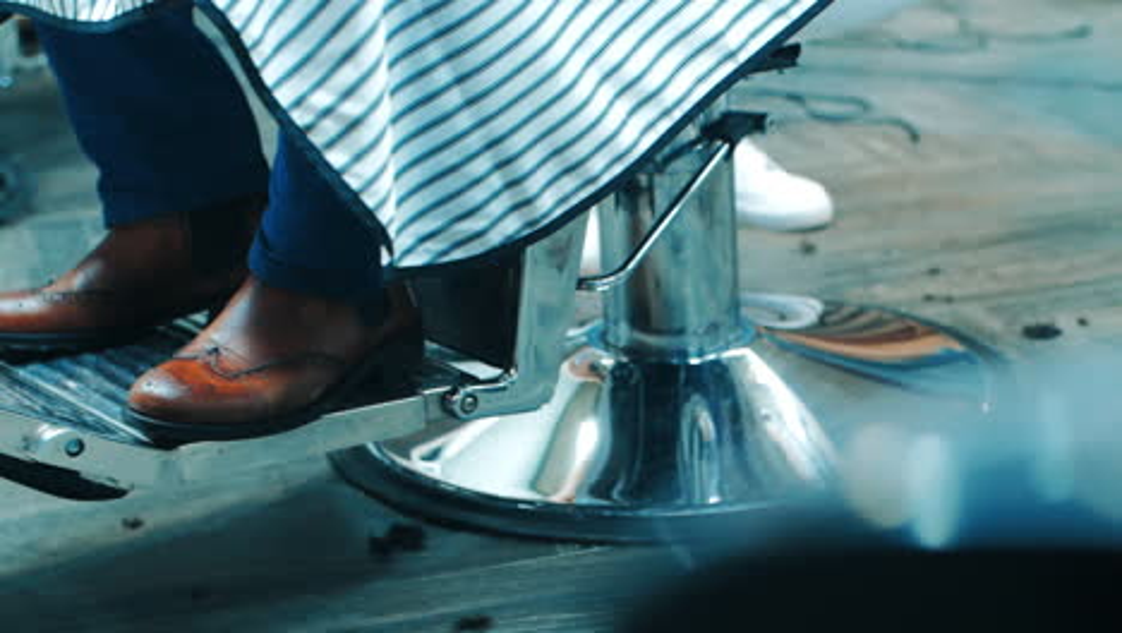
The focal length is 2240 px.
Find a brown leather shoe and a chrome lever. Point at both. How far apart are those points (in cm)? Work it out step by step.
Brown leather shoe: at (274, 365), depth ≈ 178.6 cm
Chrome lever: at (658, 226), depth ≈ 197.4 cm
Difference across the image ≈ 33.5 cm
Depth difference = 197.4 − 178.6 = 18.8 cm
Total distance = √(difference across the image² + depth difference²) = √(33.5² + 18.8²) = 38.4 cm
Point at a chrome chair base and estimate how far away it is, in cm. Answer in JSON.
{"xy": [684, 430], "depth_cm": 203.8}
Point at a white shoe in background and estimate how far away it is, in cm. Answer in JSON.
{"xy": [777, 195], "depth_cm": 287.5}
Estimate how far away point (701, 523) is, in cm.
195.3
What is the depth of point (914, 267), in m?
2.658
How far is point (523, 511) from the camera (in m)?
1.995
